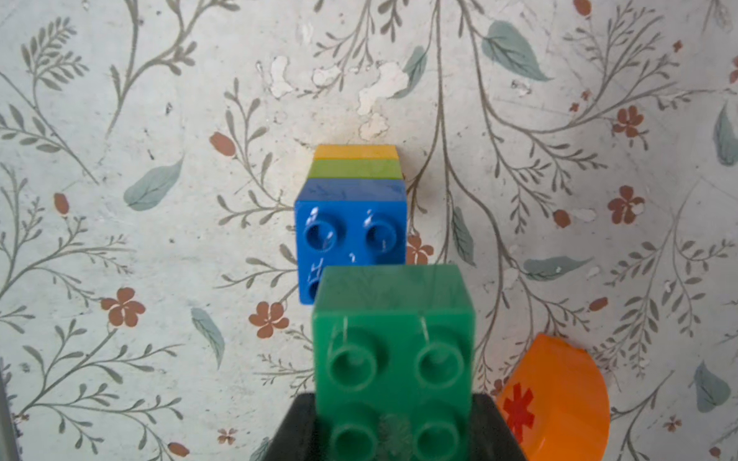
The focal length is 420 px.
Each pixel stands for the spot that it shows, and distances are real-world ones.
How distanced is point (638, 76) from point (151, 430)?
0.273 metres

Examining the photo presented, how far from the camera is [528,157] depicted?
0.172m

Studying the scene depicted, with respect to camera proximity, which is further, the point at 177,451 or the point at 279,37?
the point at 177,451

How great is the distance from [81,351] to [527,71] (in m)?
0.229

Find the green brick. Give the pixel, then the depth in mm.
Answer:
[396, 329], 80 mm

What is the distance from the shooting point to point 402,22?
0.150m

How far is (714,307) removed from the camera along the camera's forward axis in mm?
204

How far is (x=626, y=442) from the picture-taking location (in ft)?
0.786

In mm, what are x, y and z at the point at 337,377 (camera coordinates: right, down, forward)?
(-5, 25, 80)

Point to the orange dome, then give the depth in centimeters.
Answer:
(556,419), 18.6 centimeters

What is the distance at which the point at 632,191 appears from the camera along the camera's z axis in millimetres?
179

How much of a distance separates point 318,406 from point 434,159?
0.366 ft

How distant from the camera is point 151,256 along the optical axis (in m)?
0.188

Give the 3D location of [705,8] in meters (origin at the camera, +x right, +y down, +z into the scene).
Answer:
(0.133, -0.082, 0.149)

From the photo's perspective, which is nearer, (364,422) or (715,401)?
(364,422)

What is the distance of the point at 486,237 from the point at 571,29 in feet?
0.285

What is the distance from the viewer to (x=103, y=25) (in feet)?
0.493

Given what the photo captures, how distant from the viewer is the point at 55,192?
0.176m

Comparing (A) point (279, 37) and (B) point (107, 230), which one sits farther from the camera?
(B) point (107, 230)
